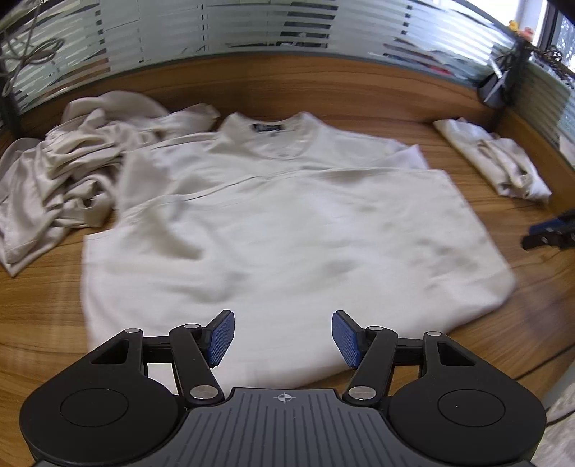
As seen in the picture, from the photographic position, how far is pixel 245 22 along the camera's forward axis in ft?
1.084

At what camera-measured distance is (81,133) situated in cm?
29.9

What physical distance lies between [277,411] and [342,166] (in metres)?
0.389

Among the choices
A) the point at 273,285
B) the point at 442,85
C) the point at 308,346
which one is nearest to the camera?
the point at 308,346

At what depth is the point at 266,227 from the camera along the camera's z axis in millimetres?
306

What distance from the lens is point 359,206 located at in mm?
339

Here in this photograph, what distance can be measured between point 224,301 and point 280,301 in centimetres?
5.4

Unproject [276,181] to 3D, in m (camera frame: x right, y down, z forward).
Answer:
(-0.011, -0.088, 0.346)

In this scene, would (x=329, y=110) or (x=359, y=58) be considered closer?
(x=359, y=58)

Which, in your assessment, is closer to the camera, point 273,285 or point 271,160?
point 273,285

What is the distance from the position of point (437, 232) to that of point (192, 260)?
0.304 m

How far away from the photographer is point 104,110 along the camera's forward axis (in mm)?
357

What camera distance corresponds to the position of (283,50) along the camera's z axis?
383 millimetres

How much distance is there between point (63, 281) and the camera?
25.2cm

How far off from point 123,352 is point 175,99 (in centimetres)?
48.6

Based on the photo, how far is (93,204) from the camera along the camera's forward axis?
294mm

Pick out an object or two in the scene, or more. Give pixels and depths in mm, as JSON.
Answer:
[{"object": "cream satin shirt", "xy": [287, 230], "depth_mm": 302}]

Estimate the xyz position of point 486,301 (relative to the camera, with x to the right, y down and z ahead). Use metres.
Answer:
(0.247, 0.065, 0.258)
